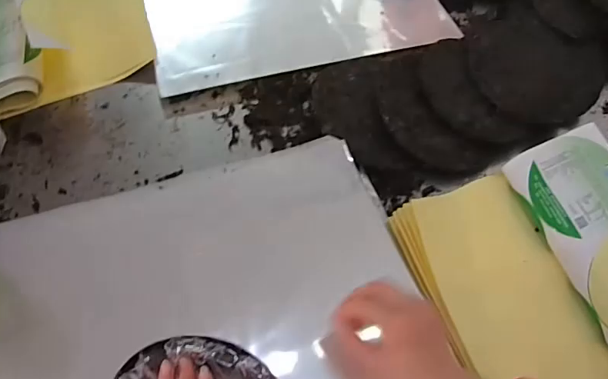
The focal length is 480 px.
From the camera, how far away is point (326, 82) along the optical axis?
26.08 inches

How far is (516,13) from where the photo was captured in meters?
0.736

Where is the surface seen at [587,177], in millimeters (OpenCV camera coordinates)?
(391, -5, 576)

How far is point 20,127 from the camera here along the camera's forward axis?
1.991ft

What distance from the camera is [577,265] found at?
0.532m

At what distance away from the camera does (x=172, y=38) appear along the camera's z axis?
67.5cm

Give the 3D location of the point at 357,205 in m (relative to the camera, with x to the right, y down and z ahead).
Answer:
(0.064, 0.020, 0.572)

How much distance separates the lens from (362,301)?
15.15 inches

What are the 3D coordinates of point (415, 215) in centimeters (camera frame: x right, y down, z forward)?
(12.9, 3.2, 54.6)

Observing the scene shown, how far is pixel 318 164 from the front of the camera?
58.6cm

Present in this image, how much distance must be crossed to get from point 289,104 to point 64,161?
32.9 cm

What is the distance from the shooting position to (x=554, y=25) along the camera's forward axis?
70.1 cm

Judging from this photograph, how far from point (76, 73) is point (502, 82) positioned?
0.634 metres

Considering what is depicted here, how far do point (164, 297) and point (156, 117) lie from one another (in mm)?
263

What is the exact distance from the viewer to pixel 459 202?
57.2cm
